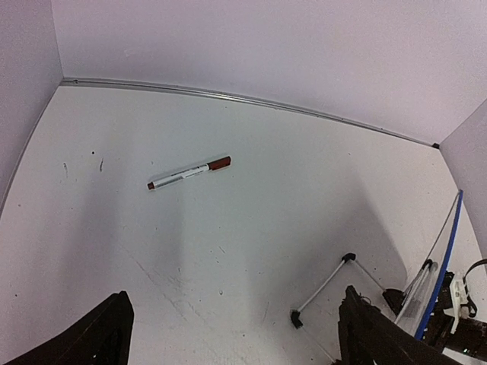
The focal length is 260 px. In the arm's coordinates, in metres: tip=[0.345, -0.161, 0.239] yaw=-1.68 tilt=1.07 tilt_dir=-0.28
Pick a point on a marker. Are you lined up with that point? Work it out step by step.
Marker: at (189, 173)
Spot straight below the gripper: (181, 323)
Error right in the image ≈ -0.008 m (as if seen from straight overhead; perspective puts the point's pixel right of the landing spot)
Error up in the image ≈ 0.220 m
Image right, in the arm's axes = (cos(yaw), sin(yaw)) = (cos(-1.68), sin(-1.68)) = (-0.109, -0.994)
Image up, in the arm's axes = (-sin(yaw), cos(yaw)) = (0.994, -0.109)
Move = error right × image right + error up × image up = -0.008 × (-0.109, -0.994) + 0.220 × (0.994, -0.109) = (0.220, -0.016) m
Target = tip + move = (0.345, -0.161) + (0.220, -0.016) = (0.565, -0.177) m
Distance to move = √(0.220² + (-0.016)²) = 0.221 m
Lined up (within 0.02 m)? 0.221 ≥ 0.02, so no
